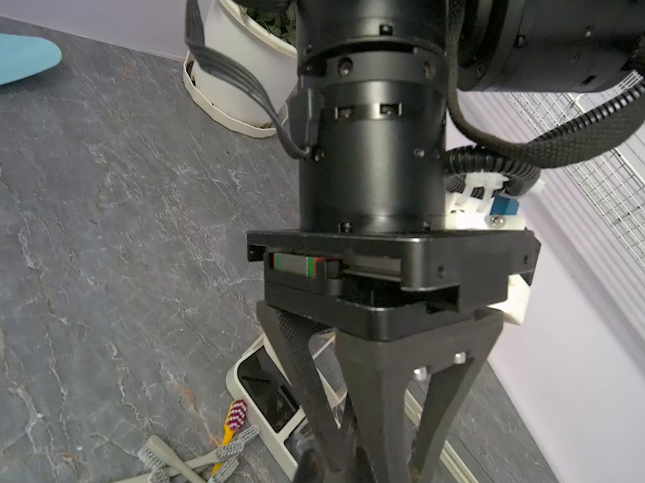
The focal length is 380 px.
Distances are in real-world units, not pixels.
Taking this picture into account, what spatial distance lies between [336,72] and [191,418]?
0.292 metres

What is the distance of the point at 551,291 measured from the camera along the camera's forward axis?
548 millimetres

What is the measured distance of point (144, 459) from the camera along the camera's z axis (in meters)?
0.270

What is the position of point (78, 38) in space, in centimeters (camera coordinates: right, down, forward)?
(-30.0, -23.2, 48.5)

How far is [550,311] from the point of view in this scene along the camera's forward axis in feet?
1.797

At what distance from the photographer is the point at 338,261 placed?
0.377 feet

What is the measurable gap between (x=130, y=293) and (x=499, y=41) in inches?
13.16

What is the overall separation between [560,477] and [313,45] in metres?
0.664

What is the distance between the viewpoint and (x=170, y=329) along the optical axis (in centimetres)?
34.4

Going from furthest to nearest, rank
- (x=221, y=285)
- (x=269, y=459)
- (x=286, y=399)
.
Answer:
(x=221, y=285) → (x=286, y=399) → (x=269, y=459)

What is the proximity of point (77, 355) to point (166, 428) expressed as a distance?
0.086m

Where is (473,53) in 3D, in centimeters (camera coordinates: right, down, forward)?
(5.0, -5.8, 12.8)

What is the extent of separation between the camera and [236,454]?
0.311 m

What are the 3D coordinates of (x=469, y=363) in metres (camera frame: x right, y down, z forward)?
(0.050, 0.039, 0.127)

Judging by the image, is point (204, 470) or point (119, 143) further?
point (119, 143)

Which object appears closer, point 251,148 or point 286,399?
point 286,399

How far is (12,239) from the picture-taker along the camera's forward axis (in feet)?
1.030

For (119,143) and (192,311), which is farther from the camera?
(119,143)

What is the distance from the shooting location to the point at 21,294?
295mm

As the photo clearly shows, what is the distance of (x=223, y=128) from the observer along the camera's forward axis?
55.1cm

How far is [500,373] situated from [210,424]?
47.1 centimetres

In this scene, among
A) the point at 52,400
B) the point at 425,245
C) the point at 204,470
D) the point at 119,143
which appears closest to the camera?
the point at 425,245

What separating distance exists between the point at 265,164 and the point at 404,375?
1.587 feet
